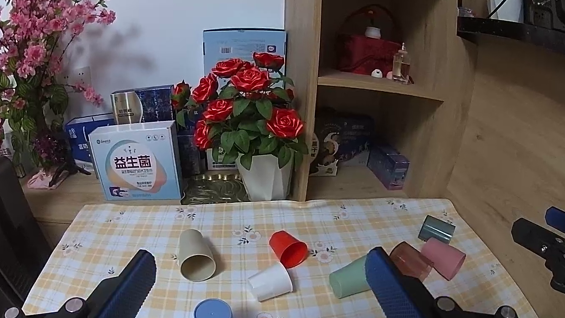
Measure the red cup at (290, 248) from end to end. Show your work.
Physical size ≈ 8.6 cm
Edge pixels: (278, 231), (300, 263)
Size in pixels = sqrt((300 - 278)^2 + (263 - 231)^2) = 39 px
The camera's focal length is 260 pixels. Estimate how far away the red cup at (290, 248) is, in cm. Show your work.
Distance from the camera = focal length * physical size / size in pixels = 260 * 8.6 / 39 = 57.3 cm
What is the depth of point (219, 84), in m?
0.621
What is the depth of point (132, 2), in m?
0.717
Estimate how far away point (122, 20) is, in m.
0.746
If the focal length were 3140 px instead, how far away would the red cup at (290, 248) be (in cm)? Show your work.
Distance from the camera = focal length * physical size / size in pixels = 3140 * 8.6 / 39 = 692.4 cm
